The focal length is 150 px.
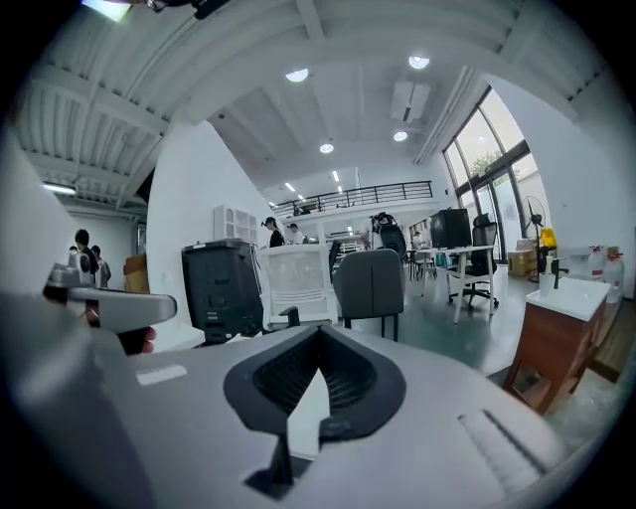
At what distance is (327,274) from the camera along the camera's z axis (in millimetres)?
927

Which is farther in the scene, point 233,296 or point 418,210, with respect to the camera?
point 418,210

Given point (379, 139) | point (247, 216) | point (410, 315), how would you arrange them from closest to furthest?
point (410, 315) < point (247, 216) < point (379, 139)

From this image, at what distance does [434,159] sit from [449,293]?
511.1cm

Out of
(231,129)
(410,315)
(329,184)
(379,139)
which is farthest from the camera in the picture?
(329,184)

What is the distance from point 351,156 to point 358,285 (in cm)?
619.9

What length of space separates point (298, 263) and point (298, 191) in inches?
259.86

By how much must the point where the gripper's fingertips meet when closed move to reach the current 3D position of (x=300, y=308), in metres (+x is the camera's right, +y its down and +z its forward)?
(-0.120, 0.319, 0.818)

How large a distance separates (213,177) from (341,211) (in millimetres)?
4657

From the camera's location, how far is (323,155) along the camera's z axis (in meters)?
5.488

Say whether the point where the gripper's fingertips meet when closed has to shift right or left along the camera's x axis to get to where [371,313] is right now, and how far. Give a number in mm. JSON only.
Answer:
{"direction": "right", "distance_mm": 308}

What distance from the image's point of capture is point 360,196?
578.2cm

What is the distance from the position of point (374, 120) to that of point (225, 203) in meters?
5.220

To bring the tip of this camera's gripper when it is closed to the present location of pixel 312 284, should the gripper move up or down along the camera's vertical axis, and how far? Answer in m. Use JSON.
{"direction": "down", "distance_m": 0.161}

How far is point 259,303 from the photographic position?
129.7 cm

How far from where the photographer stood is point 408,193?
16.726 ft

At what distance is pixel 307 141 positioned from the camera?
495.5 cm

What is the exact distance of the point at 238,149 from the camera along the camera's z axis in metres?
4.693

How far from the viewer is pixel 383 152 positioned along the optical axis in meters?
5.072

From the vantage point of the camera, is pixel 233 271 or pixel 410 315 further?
pixel 410 315

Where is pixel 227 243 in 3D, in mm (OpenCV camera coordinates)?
(-739, -67, 1067)

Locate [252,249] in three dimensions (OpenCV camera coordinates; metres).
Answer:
(-0.648, -0.023, 1.361)

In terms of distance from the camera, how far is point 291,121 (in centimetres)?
397.6

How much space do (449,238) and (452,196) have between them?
4.035 meters

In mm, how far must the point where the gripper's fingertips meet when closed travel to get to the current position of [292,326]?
430

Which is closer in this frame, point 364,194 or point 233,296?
point 233,296

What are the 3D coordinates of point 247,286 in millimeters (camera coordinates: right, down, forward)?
(-621, 304, 1187)
